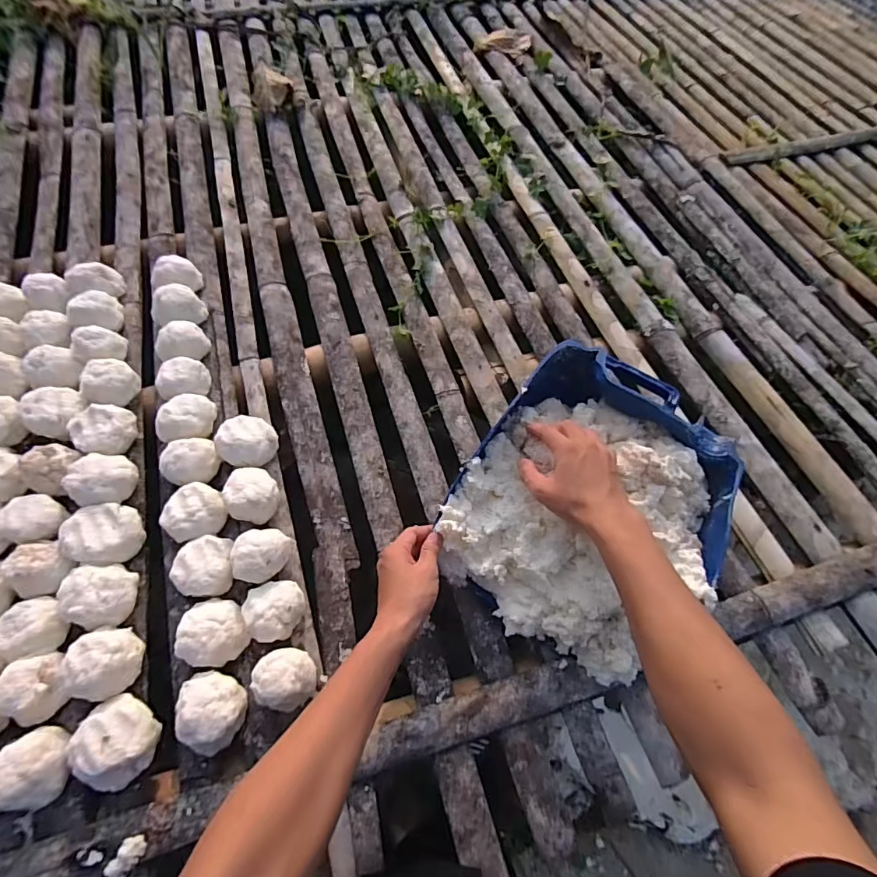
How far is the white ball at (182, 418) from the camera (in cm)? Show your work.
Edges: (155, 417), (217, 417)
True span ~ 8.9 cm
Apparent span = 217 - 155 = 62 px
Focal length ~ 480 px
Distance from the camera = focal length * true span / apparent span = 480 * 8.9 / 62 = 68.9 cm
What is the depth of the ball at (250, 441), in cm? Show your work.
Edges: (213, 440), (278, 440)
True span ~ 9.3 cm
Apparent span = 278 - 213 = 65 px
Distance from the camera = focal length * true span / apparent span = 480 * 9.3 / 65 = 68.7 cm
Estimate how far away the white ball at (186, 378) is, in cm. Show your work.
Edges: (155, 379), (212, 379)
True span ~ 8.5 cm
Apparent span = 212 - 155 = 57 px
Distance from the camera = focal length * true span / apparent span = 480 * 8.5 / 57 = 71.6 cm
